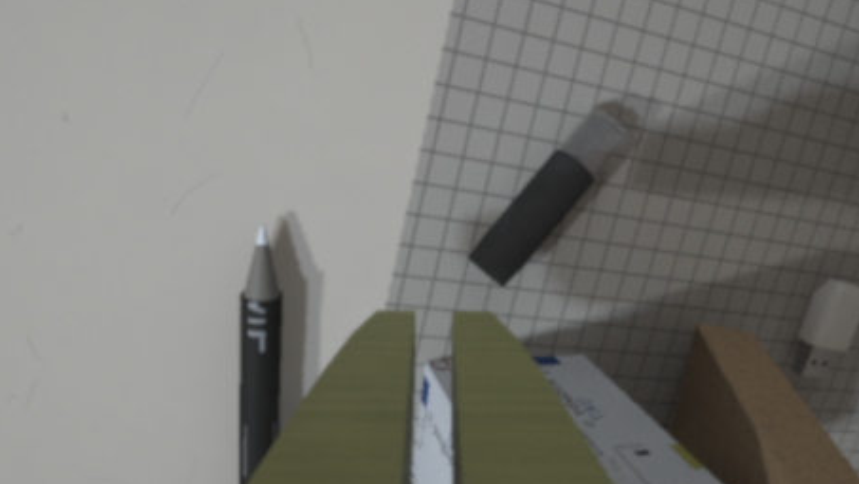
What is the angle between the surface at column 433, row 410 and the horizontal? about 90°
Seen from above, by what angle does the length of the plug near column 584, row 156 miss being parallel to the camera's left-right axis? about 48°
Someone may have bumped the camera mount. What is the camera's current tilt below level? about 65°
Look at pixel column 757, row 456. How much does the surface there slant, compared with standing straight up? about 27°
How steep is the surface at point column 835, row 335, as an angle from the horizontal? about 1°
